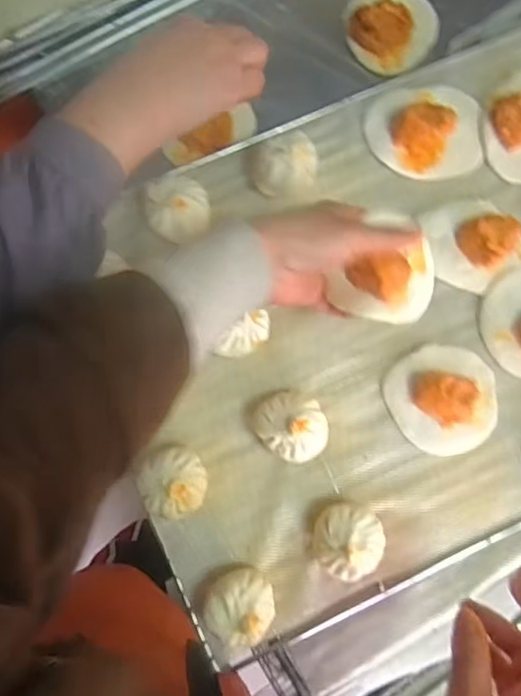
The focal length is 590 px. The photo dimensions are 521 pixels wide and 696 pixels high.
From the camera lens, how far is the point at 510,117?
0.489 meters

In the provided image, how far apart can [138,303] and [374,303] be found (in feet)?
0.622

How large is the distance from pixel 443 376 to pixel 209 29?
0.319m

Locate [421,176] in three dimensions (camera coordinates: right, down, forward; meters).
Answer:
(0.136, -0.144, 0.498)

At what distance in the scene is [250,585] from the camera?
0.442 meters

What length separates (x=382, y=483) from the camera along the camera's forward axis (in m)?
0.493

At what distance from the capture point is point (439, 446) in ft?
1.592

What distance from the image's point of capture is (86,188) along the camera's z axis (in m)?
0.365

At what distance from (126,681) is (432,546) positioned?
32.0 centimetres

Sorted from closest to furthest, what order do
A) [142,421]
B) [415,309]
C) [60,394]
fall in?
[60,394] < [142,421] < [415,309]

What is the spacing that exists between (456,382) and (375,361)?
2.59 inches

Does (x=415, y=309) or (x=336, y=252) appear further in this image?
(x=415, y=309)

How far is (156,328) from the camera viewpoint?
310 mm

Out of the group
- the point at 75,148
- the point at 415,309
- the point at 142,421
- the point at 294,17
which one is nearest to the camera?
the point at 142,421

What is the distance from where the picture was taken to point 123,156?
0.388 metres

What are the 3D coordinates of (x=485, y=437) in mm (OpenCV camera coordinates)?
(186, 74, 483)

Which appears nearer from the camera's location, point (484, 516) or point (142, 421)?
point (142, 421)

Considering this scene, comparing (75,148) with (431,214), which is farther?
(431,214)

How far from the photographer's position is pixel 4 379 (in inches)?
10.22

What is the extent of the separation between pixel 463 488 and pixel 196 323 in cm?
28.8

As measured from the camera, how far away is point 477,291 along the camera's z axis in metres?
0.497

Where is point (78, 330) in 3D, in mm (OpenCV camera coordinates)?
(-90, -9, 292)

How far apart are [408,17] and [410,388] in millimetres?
359
